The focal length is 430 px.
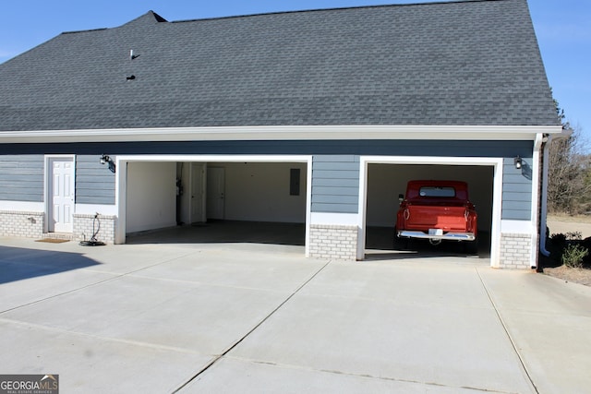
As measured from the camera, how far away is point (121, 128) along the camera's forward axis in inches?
434

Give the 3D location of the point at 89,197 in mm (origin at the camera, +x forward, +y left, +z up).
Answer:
(11883, 5708, 0)

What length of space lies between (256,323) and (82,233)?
27.5ft

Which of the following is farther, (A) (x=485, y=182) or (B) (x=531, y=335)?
(A) (x=485, y=182)

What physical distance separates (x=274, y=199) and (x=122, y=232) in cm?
774

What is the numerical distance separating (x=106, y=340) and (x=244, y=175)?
46.2ft

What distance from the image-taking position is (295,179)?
18.1 metres

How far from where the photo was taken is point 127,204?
41.8 ft

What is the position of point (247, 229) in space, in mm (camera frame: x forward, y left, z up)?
(15812, 1784, -1189)

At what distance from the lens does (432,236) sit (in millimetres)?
10391

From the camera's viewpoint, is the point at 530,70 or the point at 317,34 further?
the point at 317,34

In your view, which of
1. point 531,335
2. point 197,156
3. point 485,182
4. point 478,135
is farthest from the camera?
point 485,182

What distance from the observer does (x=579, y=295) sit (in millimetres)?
7125

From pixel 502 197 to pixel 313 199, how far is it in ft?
13.3

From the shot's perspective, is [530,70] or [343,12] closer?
[530,70]

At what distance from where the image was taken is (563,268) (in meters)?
9.02

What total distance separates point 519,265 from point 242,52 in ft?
31.3

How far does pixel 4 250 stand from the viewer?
10258 mm

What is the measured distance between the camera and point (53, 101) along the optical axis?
12859 mm

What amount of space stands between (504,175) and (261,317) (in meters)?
6.24

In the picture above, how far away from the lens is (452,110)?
364 inches

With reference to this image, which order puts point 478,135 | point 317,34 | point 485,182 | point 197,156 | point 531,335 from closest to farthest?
point 531,335 → point 478,135 → point 197,156 → point 317,34 → point 485,182

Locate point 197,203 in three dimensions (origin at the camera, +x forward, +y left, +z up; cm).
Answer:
(1711, 392, -26)
